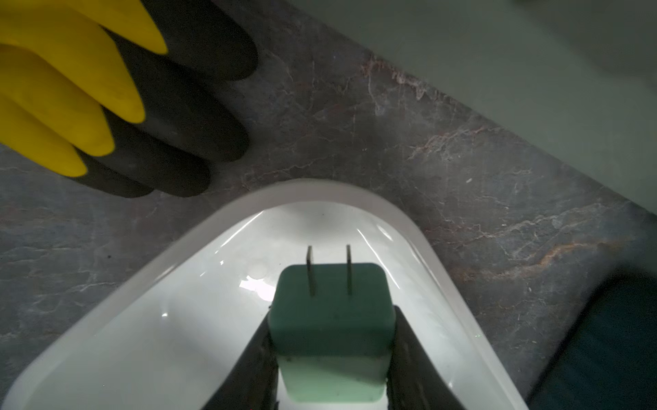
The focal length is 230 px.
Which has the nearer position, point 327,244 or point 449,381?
point 327,244

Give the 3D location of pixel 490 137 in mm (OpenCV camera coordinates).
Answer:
(100, -37, 143)

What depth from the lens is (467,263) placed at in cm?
16.6

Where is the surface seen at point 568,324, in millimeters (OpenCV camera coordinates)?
(207, 101, 200)

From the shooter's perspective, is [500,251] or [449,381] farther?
[449,381]

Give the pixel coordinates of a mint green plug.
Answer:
(331, 283)

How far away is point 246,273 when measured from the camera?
137mm

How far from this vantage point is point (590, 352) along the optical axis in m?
0.185

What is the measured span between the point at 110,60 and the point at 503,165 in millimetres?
207

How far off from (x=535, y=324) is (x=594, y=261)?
6.7cm

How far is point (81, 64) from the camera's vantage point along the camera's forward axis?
83 millimetres

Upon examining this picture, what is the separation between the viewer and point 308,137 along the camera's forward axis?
12.7 centimetres

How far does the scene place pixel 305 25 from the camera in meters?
0.113

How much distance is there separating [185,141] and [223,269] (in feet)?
0.233

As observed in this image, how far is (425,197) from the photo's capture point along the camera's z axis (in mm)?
147

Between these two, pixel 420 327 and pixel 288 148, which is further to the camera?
pixel 420 327

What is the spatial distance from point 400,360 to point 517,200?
0.475 ft

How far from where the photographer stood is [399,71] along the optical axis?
125mm
